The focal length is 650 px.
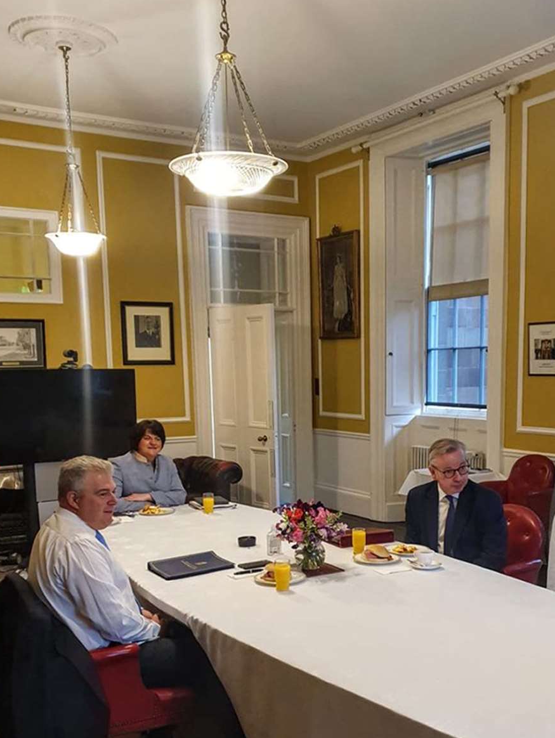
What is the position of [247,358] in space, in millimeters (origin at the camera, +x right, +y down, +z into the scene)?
(-277, -94, 5942)

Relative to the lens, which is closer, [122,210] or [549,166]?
[549,166]

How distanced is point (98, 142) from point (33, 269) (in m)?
1.22

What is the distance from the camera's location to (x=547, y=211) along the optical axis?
4553mm

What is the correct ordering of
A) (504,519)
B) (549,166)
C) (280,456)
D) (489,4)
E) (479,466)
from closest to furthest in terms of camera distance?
1. (504,519)
2. (489,4)
3. (549,166)
4. (479,466)
5. (280,456)

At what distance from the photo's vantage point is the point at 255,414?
19.3 feet

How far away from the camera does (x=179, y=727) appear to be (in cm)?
257

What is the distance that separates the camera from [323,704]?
164 cm

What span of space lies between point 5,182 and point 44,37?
1.51 metres

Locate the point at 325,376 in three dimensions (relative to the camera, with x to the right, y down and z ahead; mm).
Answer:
(481, 81, 6615)

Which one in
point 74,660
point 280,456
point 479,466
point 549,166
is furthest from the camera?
point 280,456

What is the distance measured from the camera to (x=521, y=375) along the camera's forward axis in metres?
4.73

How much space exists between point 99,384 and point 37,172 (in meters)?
1.82

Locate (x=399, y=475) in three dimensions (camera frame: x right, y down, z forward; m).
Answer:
(1.12, 0.99, 6.03)

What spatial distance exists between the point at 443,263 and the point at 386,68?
1827mm

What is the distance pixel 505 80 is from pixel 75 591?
450 cm

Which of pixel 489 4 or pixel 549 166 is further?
pixel 549 166

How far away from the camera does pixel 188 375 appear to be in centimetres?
599

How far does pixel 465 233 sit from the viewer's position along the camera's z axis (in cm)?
562

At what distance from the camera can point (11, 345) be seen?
517cm

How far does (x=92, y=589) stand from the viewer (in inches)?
79.5

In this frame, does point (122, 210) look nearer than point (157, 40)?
No

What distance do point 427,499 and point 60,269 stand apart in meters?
3.75
